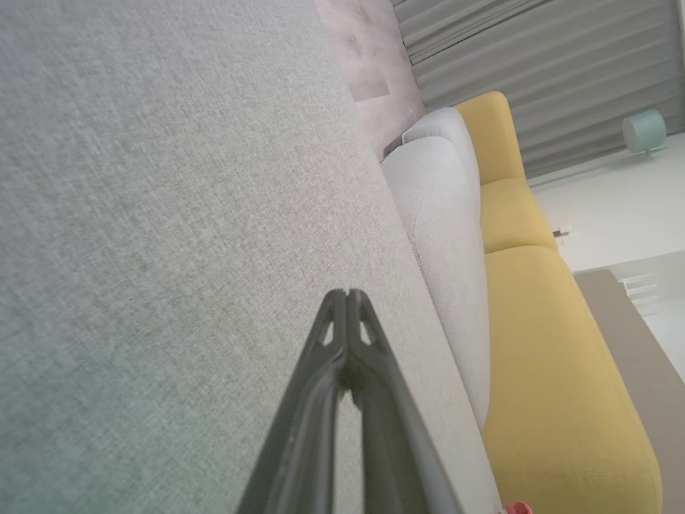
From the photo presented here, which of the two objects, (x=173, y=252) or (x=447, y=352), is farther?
(x=447, y=352)

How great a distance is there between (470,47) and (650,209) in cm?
202.0

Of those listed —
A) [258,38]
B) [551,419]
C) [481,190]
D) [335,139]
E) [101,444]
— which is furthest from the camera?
[481,190]

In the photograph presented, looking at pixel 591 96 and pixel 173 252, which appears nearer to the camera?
pixel 173 252

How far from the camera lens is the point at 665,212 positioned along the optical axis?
6.416ft

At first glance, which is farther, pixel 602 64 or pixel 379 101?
pixel 602 64

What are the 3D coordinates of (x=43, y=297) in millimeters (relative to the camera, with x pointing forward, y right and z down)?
(95, -84, 11)

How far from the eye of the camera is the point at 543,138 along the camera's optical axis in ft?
10.599

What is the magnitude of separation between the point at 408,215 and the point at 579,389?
654mm

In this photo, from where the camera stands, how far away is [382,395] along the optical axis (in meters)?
0.067

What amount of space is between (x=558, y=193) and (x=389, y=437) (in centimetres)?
329.1

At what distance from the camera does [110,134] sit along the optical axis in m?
0.121

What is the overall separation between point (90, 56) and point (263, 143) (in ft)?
0.278

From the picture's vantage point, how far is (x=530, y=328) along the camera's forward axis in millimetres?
1119

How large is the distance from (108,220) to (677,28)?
413.0 cm

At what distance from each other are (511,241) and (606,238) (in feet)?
2.398

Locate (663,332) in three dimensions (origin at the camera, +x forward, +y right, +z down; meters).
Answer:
(1.561, 1.511, 0.352)

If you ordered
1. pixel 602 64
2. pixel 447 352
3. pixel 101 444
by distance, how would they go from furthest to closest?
pixel 602 64 → pixel 447 352 → pixel 101 444

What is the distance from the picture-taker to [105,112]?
0.122m

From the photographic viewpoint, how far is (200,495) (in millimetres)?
118

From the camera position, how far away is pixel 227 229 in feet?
0.511

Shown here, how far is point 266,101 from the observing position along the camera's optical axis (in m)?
0.207

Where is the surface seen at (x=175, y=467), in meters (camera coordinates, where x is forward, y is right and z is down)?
(0.114, -0.057, 0.072)
